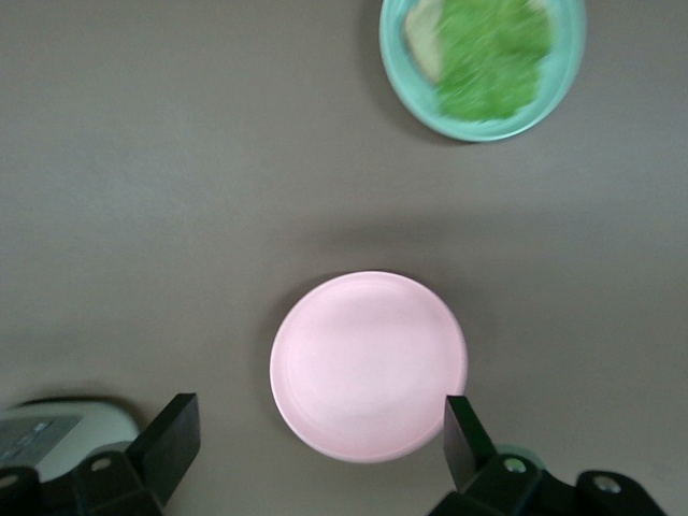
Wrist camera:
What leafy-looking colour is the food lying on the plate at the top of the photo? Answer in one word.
Green
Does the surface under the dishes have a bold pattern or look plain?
The surface looks plain, with no bold pattern.
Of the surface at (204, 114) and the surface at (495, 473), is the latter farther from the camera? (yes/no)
no
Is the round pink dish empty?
Yes, there is nothing on the pink dish.
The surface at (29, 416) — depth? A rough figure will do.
372 mm
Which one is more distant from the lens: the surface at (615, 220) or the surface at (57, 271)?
the surface at (615, 220)
